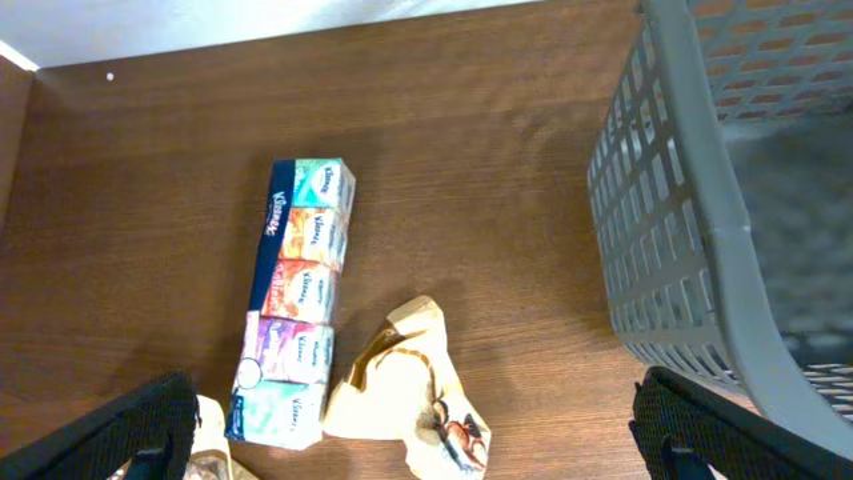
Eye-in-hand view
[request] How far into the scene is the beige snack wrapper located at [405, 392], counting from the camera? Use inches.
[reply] 15.2 inches
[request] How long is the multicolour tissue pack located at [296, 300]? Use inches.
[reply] 10.4 inches
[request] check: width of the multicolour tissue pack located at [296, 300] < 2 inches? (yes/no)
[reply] no
